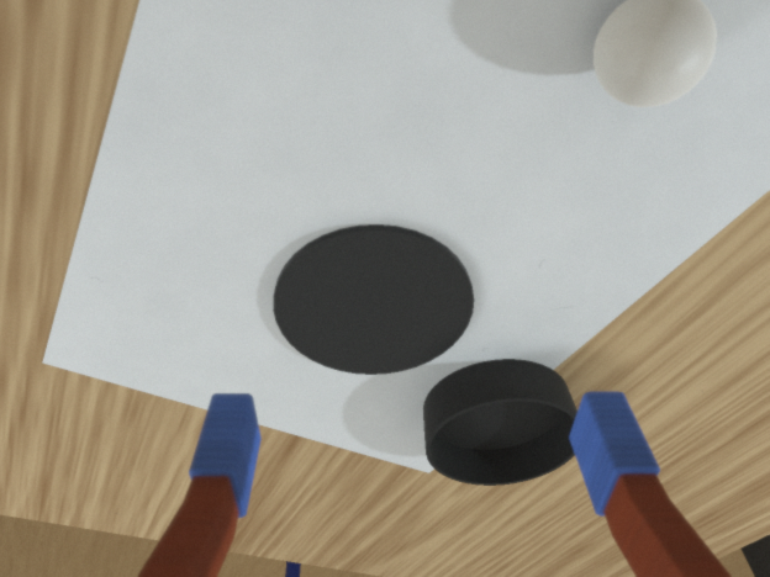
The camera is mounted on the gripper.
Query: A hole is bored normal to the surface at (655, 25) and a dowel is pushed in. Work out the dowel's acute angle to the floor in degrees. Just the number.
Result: 41
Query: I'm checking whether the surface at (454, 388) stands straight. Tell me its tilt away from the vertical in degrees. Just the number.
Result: 2
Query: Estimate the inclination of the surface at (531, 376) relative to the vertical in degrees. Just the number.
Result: 2
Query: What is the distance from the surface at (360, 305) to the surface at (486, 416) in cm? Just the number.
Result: 10.7
